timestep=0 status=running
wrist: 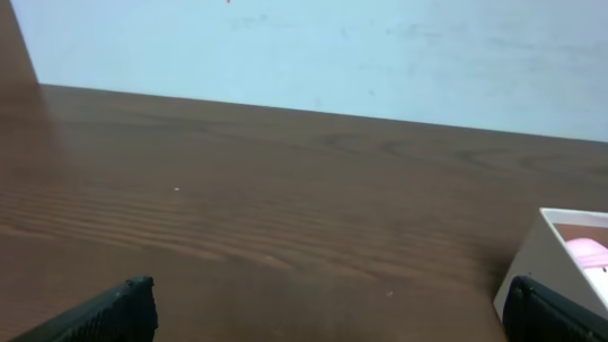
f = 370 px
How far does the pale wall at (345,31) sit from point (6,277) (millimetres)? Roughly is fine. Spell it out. Four hundred eighty-one millimetres
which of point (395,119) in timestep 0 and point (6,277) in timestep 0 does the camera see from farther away Point (395,119) in timestep 0
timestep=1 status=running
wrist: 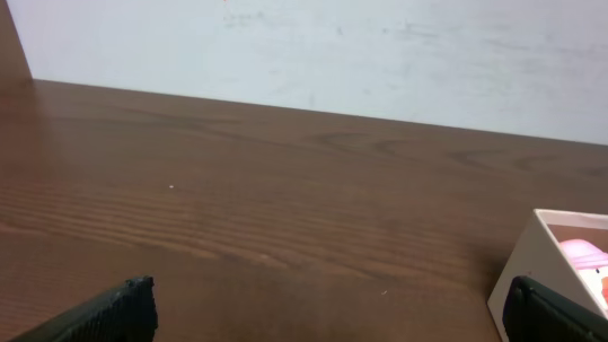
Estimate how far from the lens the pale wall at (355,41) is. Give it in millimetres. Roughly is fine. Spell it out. Five hundred forty-seven millimetres
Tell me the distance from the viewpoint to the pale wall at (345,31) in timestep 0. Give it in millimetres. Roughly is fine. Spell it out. Five hundred forty-one millimetres
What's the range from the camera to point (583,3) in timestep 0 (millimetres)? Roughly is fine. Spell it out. Four hundred seventy-four millimetres
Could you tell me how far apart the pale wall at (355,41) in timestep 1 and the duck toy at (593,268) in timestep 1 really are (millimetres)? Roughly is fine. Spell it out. Four hundred twenty-nine millimetres
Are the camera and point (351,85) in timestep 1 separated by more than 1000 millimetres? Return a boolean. False
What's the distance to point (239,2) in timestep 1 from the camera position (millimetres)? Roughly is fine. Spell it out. Five hundred forty-four millimetres
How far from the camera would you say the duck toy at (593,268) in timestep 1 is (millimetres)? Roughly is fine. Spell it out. Two hundred twenty millimetres
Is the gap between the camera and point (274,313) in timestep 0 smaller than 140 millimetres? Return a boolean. False
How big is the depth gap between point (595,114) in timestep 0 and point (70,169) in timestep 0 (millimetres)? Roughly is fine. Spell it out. One hundred seven millimetres
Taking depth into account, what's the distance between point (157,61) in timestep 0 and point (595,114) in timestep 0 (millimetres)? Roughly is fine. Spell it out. Seven hundred eleven millimetres
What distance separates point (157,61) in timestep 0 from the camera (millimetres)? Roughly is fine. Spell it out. Six hundred twelve millimetres
